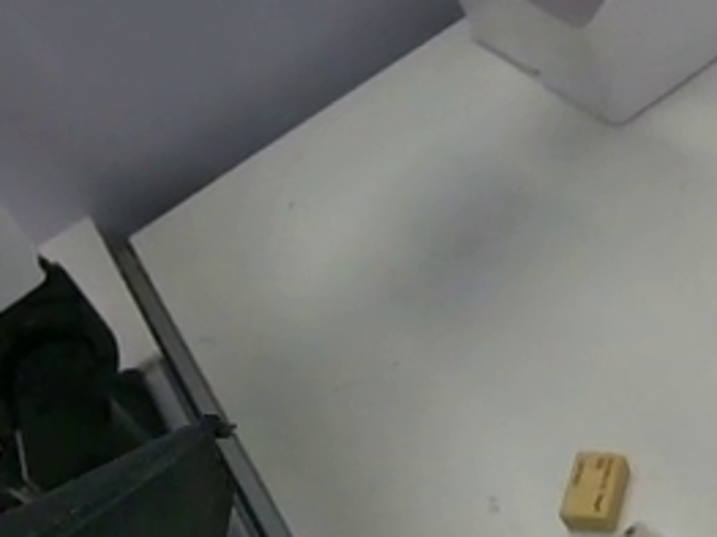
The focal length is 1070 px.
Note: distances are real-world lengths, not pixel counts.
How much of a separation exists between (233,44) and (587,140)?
11.39 inches

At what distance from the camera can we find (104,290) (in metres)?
0.74

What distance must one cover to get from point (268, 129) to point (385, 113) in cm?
11.9

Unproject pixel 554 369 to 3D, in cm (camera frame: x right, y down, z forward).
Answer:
(9.5, 4.9, 51.2)

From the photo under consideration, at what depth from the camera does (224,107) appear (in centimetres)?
81.7

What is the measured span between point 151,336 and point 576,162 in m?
0.28

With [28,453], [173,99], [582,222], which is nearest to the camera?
[28,453]

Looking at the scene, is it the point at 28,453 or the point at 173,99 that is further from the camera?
the point at 173,99

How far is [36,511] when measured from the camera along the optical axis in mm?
116

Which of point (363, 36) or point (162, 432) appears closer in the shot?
point (162, 432)

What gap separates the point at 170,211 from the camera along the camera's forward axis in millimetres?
786

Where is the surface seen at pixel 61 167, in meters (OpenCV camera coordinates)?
(-0.200, -0.069, 0.793)

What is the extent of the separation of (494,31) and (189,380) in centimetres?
30.3

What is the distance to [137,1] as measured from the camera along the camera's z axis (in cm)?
76.2

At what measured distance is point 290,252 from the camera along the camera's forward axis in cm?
68.5

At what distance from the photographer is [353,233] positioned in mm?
669

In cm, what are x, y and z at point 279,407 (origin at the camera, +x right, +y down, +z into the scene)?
(-4.0, 7.4, 58.6)

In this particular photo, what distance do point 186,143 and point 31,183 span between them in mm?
108

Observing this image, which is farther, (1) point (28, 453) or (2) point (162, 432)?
(2) point (162, 432)

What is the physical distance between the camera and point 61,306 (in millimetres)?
490

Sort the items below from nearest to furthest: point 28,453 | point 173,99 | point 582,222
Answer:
point 28,453
point 582,222
point 173,99

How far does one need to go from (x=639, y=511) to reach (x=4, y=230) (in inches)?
11.37

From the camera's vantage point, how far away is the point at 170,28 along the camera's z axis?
77.8 cm
